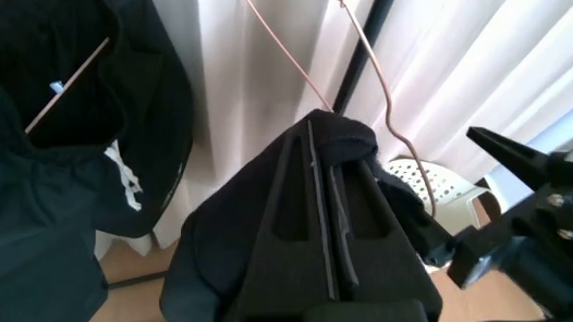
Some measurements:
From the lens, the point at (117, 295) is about 117.6 cm away.
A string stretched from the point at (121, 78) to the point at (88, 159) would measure 12.8 cm.
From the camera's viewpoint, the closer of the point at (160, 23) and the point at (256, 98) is the point at (160, 23).
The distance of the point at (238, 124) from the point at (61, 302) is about 50.8 cm.
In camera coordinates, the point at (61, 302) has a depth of 50.5 cm.
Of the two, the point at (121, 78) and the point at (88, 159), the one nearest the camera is the point at (88, 159).
